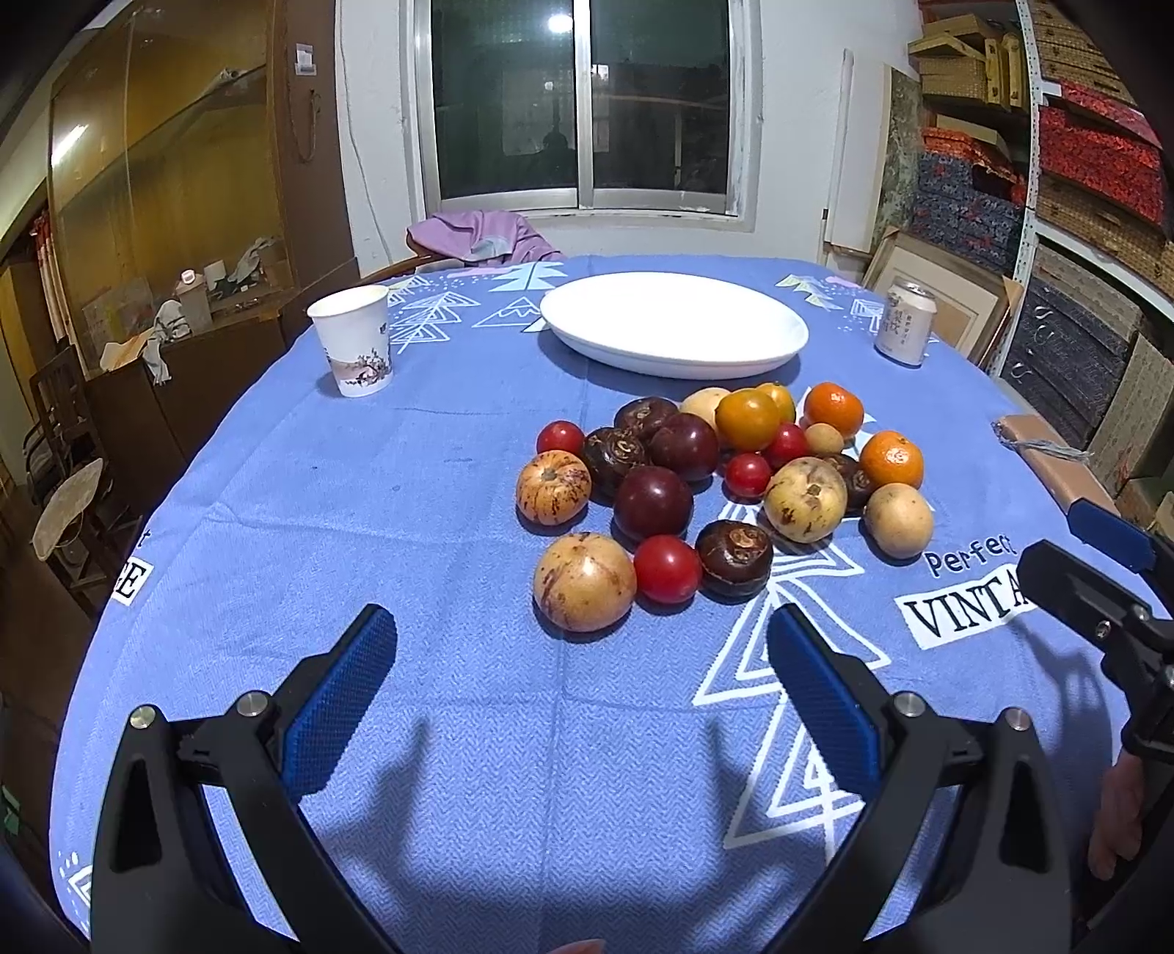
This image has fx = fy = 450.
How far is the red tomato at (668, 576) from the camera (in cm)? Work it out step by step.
True size ≈ 3.0 cm
Opposite edges: (668, 536), (668, 604)
Apparent size = 604 - 536 = 68 px
Distance from the camera = focal length × true size / apparent size = 450 × 3.0 / 68 = 19.9 cm
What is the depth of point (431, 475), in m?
0.27
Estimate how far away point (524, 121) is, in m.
1.16
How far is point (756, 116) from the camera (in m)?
1.06
